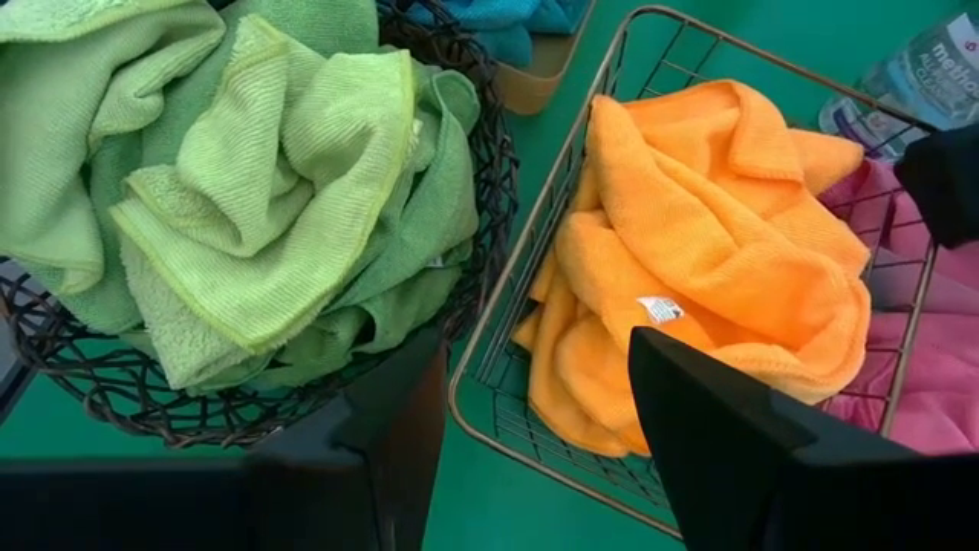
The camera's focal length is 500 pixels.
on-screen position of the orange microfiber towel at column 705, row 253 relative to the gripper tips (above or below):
above
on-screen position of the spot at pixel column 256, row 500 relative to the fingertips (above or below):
below
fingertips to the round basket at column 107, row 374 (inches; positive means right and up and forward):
(-9, -4, 6)
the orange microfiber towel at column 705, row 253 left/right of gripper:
right
